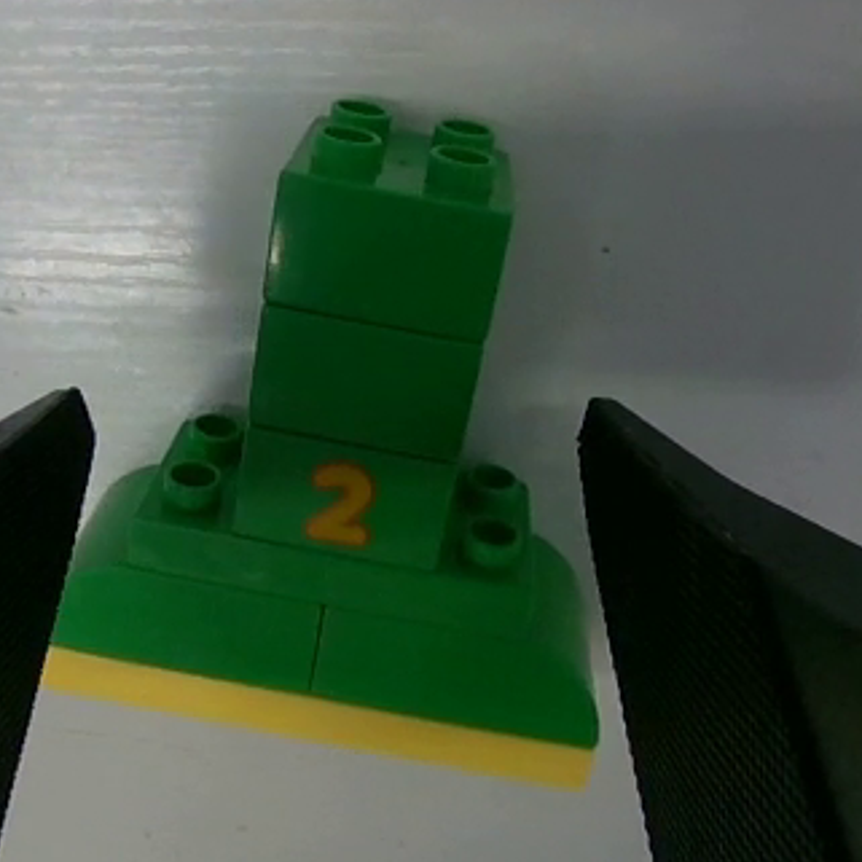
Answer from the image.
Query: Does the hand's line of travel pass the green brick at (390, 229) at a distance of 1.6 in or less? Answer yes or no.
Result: Yes.
